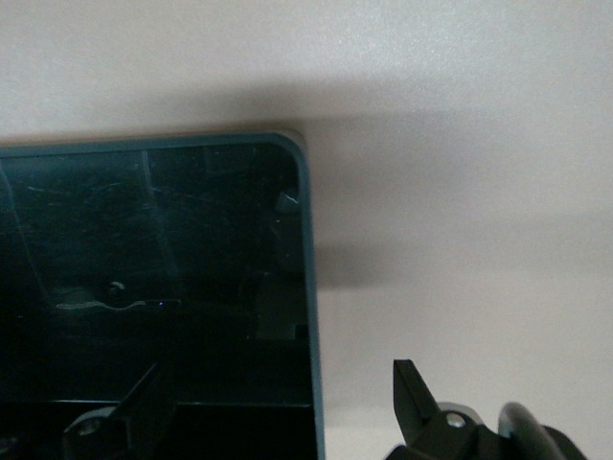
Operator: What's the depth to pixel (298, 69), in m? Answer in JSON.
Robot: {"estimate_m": 0.218}
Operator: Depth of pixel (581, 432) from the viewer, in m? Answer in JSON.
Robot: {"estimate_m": 0.302}
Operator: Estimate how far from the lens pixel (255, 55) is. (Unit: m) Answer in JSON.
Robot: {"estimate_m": 0.217}
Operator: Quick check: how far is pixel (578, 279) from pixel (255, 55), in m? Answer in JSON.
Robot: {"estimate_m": 0.259}
